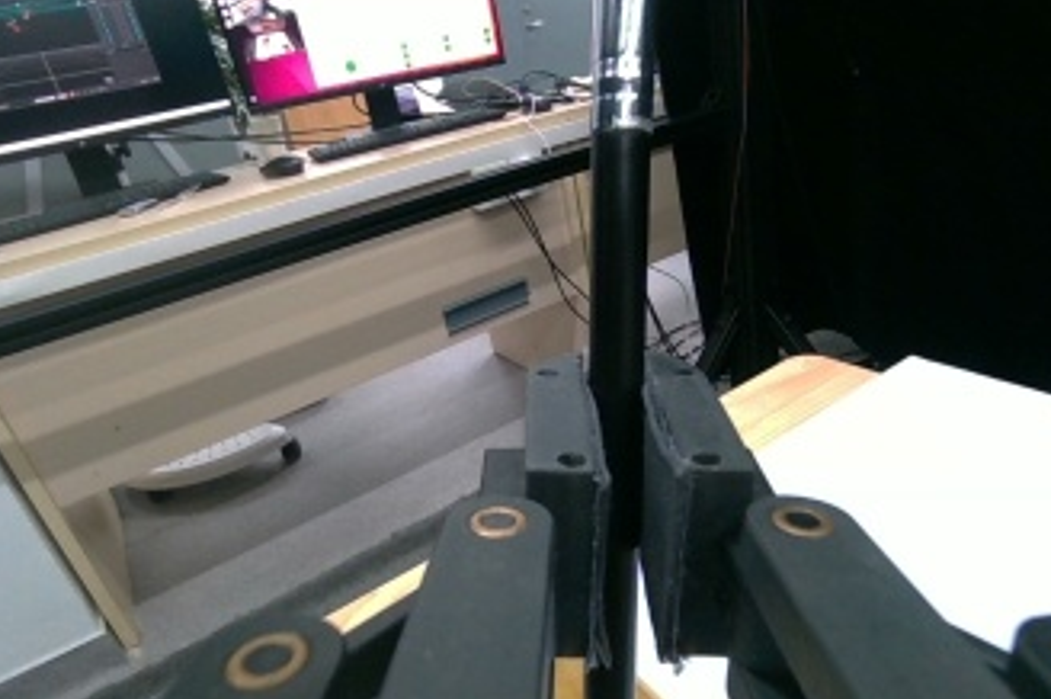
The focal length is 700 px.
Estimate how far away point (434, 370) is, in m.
2.236
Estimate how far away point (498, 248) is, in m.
1.523
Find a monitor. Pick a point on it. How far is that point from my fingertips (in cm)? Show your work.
Where the fingertips would meet: at (598, 417), depth ≈ 11.4 cm
Monitor: at (325, 43), depth ≈ 152.1 cm
Forward = object depth − fingertip depth = 152.1 − 11.4 = 140.7 cm
Right of the fingertips ≈ -48.1 cm
Down from the fingertips ≈ -73.0 cm
Total distance = √(forward² + right² + down²) = √(140.7² + (-48.1)² + (-73.0)²) = 165.6 cm
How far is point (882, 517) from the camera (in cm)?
39.5
